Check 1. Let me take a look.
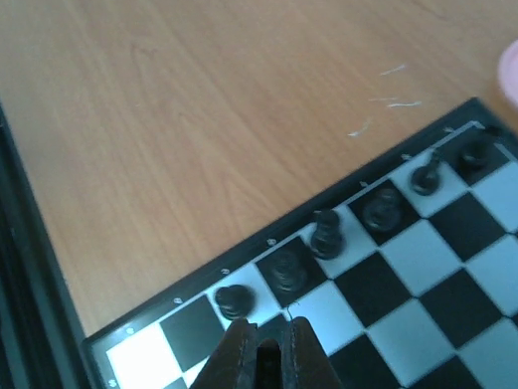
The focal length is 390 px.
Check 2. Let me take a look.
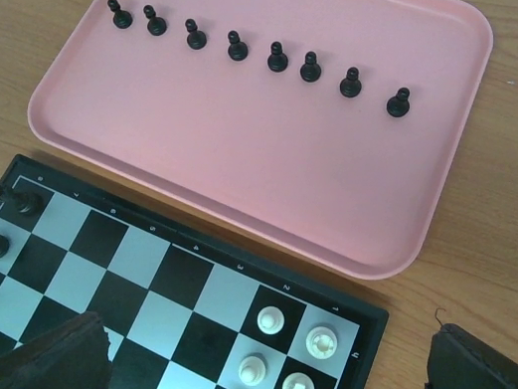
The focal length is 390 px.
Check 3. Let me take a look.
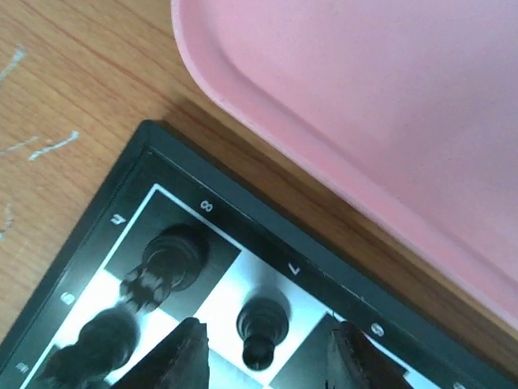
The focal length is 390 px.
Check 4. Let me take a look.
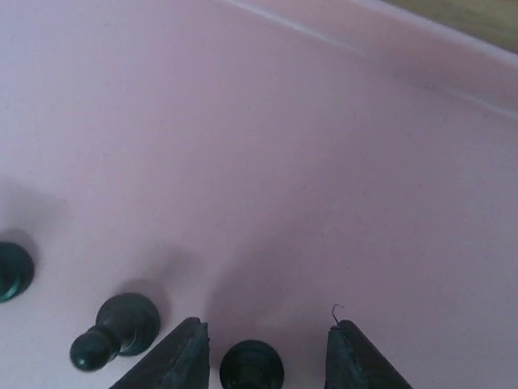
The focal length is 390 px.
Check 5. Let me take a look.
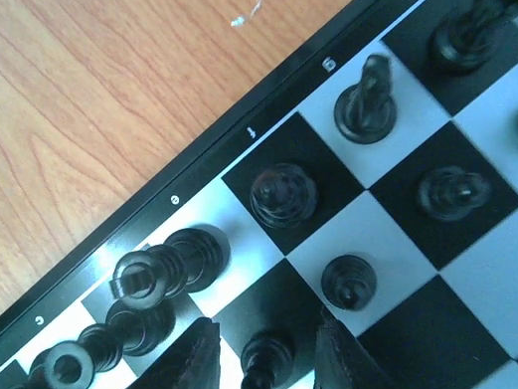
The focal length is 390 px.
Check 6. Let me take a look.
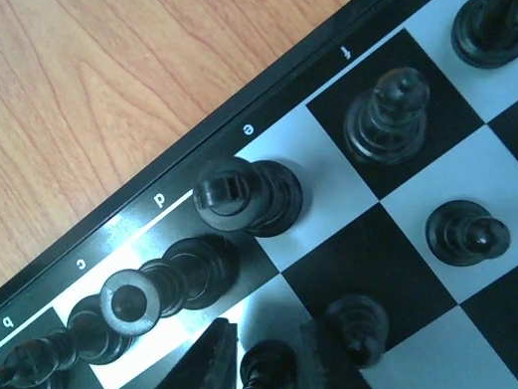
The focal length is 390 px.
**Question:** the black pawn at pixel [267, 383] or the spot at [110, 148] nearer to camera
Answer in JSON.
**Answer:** {"value": "black pawn at pixel [267, 383]"}

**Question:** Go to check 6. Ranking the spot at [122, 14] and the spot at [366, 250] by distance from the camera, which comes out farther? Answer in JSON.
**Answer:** {"value": "spot at [122, 14]"}

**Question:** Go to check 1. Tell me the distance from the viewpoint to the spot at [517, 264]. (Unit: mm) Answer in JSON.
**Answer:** {"value_mm": 199}

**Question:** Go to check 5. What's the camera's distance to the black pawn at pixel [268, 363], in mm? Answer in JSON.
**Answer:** {"value_mm": 107}

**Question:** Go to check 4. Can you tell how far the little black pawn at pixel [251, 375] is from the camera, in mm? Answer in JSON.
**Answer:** {"value_mm": 85}

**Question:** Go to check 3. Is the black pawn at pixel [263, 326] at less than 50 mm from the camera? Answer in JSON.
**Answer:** {"value": false}

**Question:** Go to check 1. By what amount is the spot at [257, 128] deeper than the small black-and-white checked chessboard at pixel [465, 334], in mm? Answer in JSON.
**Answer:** {"value_mm": 86}

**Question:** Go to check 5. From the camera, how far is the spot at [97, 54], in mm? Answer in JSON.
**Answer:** {"value_mm": 149}

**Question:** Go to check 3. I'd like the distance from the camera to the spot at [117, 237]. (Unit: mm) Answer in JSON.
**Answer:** {"value_mm": 120}

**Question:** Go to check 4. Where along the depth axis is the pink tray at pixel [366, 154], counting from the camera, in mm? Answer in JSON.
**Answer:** {"value_mm": 96}

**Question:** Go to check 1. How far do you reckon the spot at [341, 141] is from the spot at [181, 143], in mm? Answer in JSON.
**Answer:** {"value_mm": 113}

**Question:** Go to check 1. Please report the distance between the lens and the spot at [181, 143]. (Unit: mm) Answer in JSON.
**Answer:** {"value_mm": 281}

